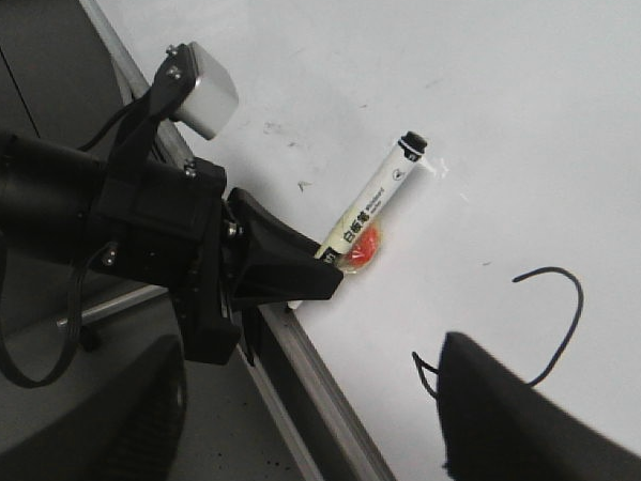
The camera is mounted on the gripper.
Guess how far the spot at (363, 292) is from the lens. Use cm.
Around 31.9 centimeters.

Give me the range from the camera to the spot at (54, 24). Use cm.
Around 79.1 centimeters.

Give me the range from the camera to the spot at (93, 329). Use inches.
Around 54.3 inches.

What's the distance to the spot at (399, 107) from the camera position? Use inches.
Around 12.8 inches.

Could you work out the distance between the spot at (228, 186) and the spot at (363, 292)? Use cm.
Around 15.5 centimeters.

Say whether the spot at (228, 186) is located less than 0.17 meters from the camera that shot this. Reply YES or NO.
NO.

